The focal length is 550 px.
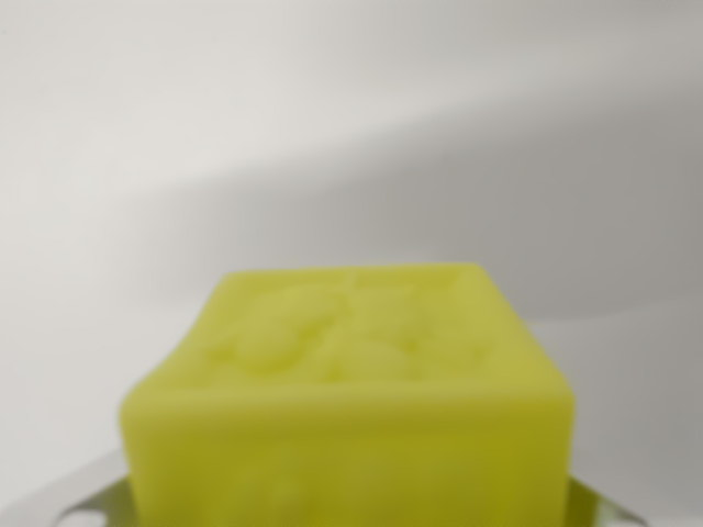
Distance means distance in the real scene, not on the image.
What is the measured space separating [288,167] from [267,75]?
0.091 ft

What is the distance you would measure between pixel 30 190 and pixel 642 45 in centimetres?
19.3

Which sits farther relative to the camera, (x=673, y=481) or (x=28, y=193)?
(x=673, y=481)

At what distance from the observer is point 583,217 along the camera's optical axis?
7.01 inches

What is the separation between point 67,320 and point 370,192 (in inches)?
4.42

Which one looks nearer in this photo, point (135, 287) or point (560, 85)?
point (560, 85)

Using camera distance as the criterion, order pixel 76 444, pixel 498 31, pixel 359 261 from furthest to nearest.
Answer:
pixel 76 444 > pixel 359 261 > pixel 498 31

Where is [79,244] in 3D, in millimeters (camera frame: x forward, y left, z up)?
(184, 92, 7)

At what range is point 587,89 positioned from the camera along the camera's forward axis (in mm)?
167

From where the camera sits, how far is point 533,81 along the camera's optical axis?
16.7cm

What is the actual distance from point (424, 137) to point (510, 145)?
2.7cm

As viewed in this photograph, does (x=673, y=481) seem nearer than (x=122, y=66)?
No

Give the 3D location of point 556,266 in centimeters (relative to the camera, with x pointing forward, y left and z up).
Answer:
(18.3, -6.4, 0.0)

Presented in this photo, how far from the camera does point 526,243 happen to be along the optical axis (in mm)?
181

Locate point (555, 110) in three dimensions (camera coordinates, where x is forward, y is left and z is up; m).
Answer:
(0.169, -0.059, 0.047)

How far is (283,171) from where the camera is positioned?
176mm

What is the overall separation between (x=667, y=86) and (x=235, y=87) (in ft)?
0.423

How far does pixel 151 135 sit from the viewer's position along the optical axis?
0.174m

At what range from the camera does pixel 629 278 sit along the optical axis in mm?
183

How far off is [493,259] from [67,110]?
5.57 inches

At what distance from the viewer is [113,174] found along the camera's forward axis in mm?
177

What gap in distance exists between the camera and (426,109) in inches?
6.68

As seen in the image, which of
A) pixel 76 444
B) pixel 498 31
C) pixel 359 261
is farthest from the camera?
pixel 76 444
